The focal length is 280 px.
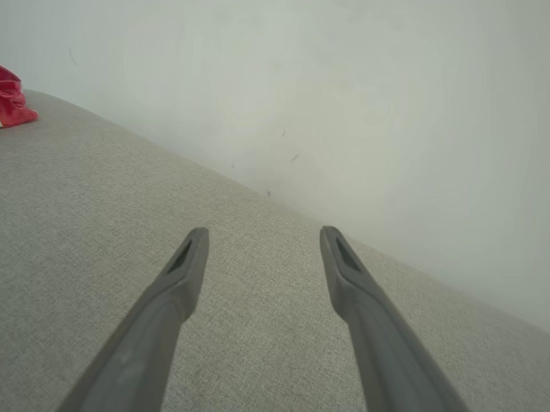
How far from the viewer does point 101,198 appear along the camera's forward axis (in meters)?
0.265

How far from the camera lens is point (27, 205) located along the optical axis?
0.233m

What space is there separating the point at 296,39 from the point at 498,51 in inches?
10.01

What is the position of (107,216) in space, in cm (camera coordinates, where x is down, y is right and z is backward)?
(1.0, -15.0, -24.8)

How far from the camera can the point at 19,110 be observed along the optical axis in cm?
33.7

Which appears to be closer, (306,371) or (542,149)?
(306,371)

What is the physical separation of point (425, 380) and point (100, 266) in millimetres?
219

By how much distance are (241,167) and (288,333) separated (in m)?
0.385

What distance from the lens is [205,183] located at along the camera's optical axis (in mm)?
346

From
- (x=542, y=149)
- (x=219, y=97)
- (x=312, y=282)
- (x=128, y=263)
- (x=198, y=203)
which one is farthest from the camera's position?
(x=219, y=97)

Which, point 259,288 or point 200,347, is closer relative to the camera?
point 200,347

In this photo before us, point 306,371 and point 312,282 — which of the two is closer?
point 306,371

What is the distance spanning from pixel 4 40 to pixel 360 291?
1058 millimetres

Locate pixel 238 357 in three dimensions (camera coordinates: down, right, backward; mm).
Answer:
(99, -24, -181)

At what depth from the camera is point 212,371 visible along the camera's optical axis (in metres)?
0.170

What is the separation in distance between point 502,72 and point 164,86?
0.536 metres

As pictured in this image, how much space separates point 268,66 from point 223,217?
276mm

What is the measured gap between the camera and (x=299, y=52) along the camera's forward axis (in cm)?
41.1

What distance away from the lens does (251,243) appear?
0.898 ft

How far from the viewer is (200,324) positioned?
192 millimetres

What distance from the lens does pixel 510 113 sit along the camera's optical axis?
0.337m

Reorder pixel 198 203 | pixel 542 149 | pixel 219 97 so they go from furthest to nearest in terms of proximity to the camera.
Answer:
pixel 219 97
pixel 542 149
pixel 198 203

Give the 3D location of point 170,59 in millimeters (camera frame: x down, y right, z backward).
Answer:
(-270, -192, -506)
